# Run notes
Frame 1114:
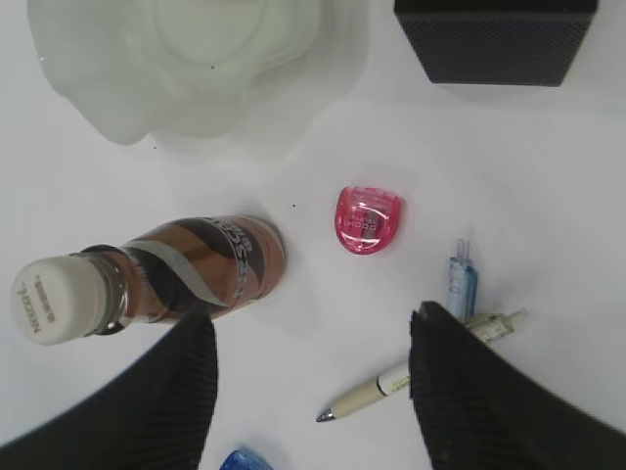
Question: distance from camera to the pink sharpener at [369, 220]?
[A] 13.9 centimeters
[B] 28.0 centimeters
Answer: B

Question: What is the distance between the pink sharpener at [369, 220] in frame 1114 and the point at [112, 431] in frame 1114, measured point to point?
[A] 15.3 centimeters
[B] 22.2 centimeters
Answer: B

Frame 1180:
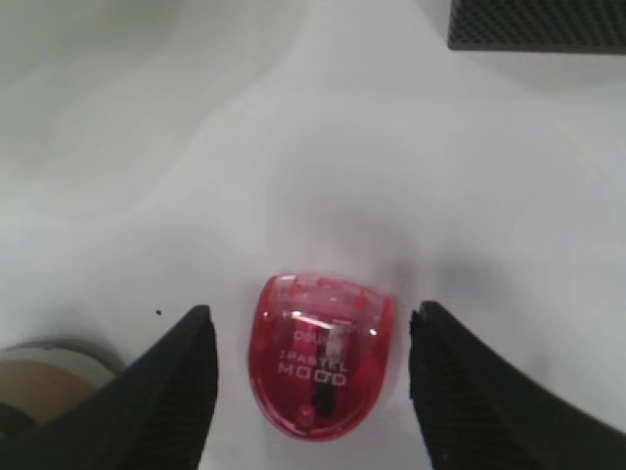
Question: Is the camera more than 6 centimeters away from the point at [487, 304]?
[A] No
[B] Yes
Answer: B

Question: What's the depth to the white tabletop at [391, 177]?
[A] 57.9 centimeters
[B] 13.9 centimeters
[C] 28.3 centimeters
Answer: B

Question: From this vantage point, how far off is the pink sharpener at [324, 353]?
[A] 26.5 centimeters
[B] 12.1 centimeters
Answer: B

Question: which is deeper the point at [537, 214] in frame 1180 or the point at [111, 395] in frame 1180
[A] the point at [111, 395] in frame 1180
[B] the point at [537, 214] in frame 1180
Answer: B

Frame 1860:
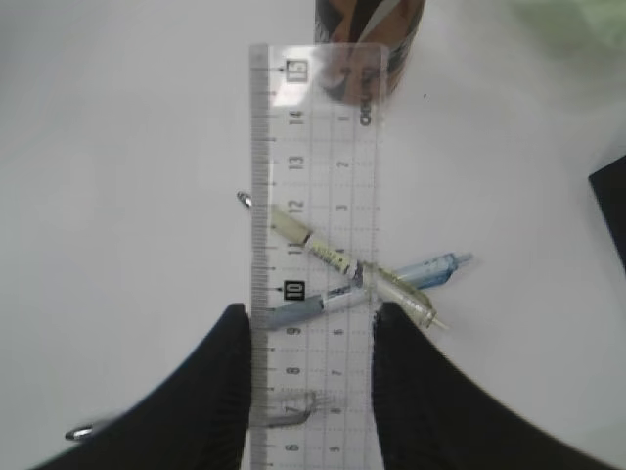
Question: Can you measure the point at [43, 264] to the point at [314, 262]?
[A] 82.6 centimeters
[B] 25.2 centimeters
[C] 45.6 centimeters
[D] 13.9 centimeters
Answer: B

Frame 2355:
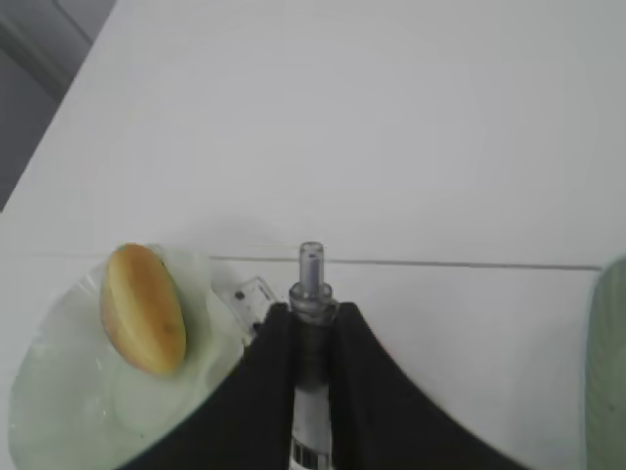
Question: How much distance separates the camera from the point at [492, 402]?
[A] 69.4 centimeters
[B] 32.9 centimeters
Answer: B

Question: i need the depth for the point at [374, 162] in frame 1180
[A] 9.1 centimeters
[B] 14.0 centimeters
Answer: B

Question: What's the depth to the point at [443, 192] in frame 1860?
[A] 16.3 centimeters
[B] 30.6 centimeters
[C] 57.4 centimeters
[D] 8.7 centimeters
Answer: B

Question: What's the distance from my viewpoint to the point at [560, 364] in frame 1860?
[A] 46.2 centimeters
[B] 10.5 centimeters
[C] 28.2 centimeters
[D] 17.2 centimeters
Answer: C

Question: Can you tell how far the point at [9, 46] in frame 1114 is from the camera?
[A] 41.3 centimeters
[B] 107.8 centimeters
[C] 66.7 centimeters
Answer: A

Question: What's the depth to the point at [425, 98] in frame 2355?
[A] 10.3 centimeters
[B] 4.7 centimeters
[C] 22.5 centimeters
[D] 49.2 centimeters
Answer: D

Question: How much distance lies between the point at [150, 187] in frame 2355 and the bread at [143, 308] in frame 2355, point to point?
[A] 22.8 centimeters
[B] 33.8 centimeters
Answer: A

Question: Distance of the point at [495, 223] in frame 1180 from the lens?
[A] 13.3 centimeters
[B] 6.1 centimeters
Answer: A

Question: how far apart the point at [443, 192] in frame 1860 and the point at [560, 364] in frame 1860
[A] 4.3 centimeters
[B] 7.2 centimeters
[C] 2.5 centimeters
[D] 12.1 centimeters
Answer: D

